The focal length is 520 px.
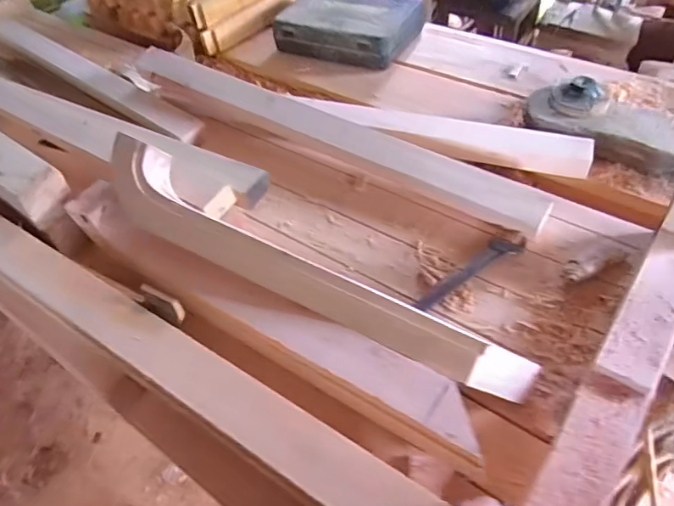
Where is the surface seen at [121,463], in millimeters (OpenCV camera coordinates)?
(-628, 615, 1519)

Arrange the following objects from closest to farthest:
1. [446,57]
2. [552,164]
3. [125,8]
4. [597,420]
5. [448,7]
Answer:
[597,420] → [552,164] → [446,57] → [125,8] → [448,7]

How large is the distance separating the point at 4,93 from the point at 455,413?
1.079 m

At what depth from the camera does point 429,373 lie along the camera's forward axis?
0.507 metres

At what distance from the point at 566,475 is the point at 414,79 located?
0.759m

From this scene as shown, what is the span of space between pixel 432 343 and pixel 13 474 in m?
1.558

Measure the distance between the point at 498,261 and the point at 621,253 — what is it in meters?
0.152

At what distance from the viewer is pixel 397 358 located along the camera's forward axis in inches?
20.55

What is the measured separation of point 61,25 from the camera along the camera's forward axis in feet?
4.831

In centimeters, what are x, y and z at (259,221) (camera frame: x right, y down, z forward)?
(-11.5, -4.7, 77.0)

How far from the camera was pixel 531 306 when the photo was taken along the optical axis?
63.3 cm

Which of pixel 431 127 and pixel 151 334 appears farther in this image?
pixel 431 127

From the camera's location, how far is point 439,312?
0.632 m

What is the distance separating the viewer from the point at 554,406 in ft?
1.787

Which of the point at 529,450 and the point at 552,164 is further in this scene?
the point at 552,164

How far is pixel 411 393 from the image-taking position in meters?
0.498

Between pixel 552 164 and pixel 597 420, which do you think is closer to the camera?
pixel 597 420

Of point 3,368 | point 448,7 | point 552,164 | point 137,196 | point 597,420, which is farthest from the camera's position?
point 448,7

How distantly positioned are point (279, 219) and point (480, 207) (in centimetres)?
29.4

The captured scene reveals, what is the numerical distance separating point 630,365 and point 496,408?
0.459ft

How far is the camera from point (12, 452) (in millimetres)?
1576

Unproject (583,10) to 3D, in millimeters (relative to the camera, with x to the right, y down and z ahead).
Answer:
(1058, -1038, 2231)

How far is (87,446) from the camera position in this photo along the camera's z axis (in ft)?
5.167
